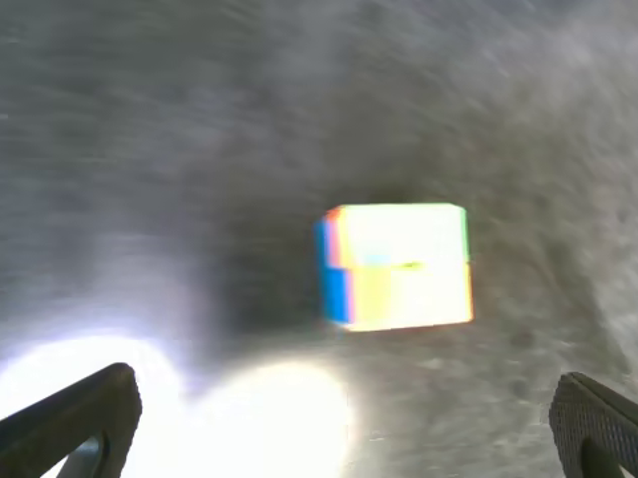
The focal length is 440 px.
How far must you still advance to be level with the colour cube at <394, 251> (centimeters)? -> About 9 cm.
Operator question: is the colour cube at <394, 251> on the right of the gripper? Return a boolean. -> True
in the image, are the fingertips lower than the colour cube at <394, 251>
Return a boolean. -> True.
